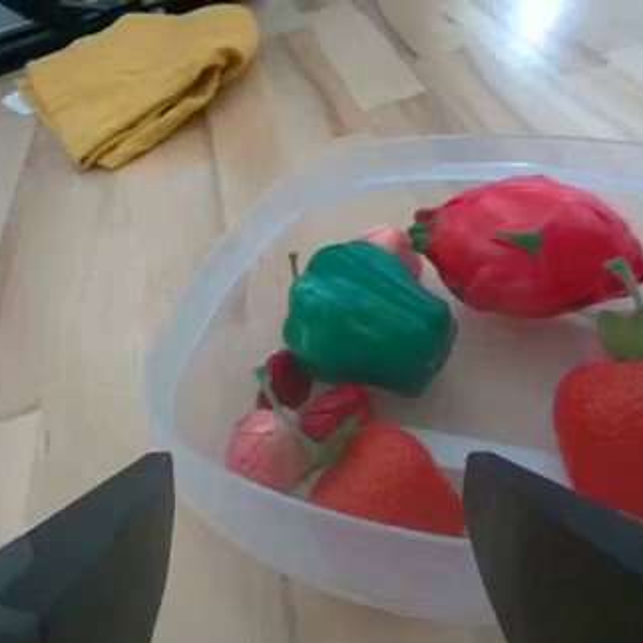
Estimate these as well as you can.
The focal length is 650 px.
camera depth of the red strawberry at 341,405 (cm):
20
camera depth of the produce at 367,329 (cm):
20
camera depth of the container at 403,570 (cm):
15
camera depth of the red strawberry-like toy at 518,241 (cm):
21
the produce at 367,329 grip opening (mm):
52
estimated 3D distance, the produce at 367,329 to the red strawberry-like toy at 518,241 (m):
0.06
